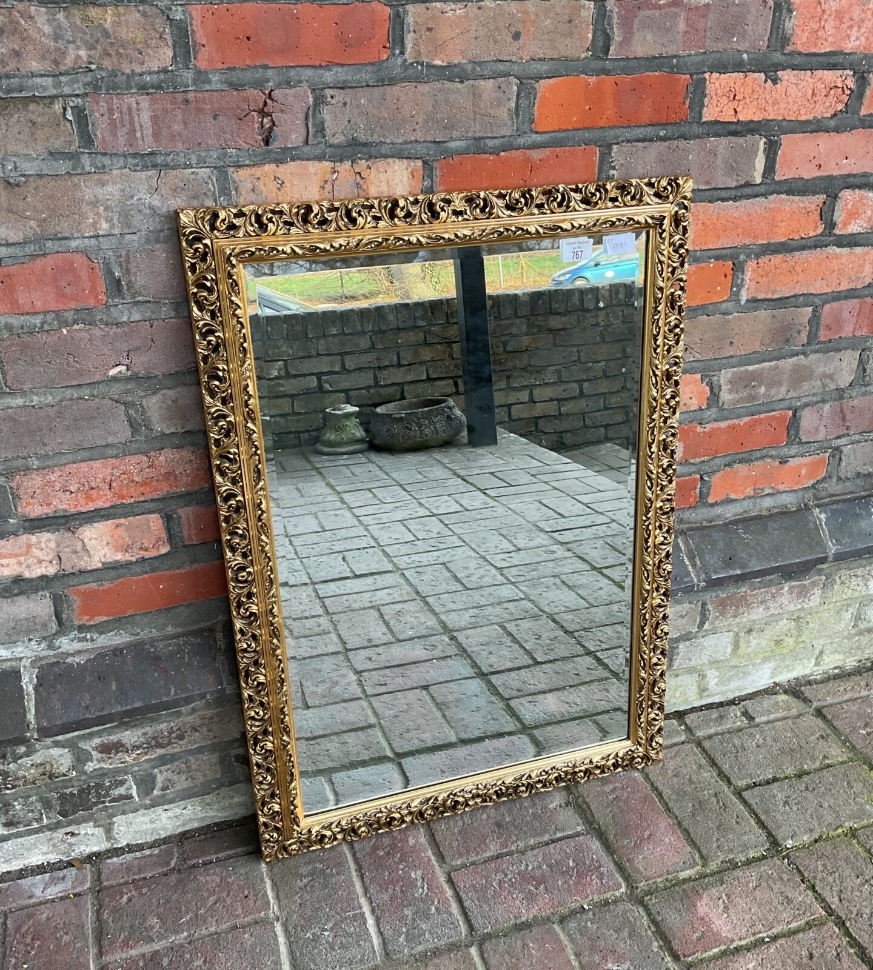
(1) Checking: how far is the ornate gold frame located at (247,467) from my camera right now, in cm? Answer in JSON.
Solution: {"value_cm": 121.3}
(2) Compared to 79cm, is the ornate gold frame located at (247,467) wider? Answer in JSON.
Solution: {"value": false}
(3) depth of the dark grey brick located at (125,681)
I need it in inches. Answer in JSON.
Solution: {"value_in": 50.6}
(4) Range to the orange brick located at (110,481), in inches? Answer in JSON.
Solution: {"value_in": 48.3}
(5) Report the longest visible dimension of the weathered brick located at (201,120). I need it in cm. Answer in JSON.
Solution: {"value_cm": 20.5}
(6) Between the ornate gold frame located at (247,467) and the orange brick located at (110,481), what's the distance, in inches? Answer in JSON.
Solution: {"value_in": 5.9}
